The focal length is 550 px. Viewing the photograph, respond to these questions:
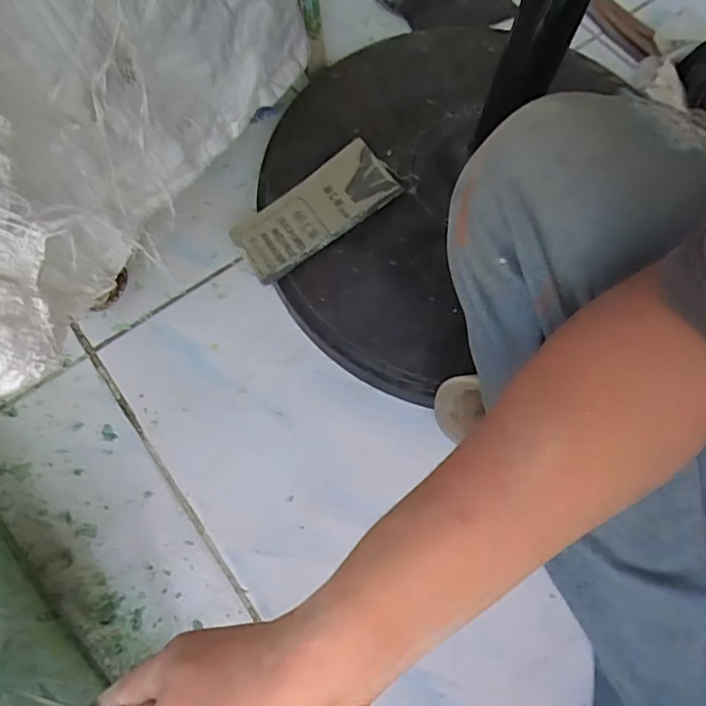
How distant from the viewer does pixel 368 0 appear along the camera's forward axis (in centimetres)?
60.4

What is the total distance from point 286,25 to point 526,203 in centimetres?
28.1

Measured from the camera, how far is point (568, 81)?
1.716 ft

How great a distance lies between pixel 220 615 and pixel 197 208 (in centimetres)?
34.7

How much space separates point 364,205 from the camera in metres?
0.450

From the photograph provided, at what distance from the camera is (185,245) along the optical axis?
1.622 feet

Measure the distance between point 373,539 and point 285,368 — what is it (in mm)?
250

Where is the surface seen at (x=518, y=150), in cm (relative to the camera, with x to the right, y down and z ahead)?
(8.2, -10.1, 27.5)

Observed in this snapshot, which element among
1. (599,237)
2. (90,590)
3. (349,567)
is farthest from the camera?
(90,590)

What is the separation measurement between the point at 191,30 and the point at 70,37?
87mm

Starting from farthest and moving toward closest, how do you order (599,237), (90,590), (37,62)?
(90,590) → (37,62) → (599,237)

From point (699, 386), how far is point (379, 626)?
0.527ft

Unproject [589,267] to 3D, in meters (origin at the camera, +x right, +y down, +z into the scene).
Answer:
(0.116, -0.042, 0.270)

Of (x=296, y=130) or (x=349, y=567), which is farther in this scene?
(x=296, y=130)

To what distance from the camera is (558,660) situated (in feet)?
1.233

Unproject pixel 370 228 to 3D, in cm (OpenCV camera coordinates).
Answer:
(1.4, -10.1, 44.9)

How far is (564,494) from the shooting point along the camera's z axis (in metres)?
0.216

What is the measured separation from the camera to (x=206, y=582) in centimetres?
39.6

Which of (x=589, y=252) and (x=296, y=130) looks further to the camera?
(x=296, y=130)

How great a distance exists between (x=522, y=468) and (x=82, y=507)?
344mm

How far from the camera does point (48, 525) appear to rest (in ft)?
1.353

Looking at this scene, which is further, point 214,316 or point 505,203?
point 214,316

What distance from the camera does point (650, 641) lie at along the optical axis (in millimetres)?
308
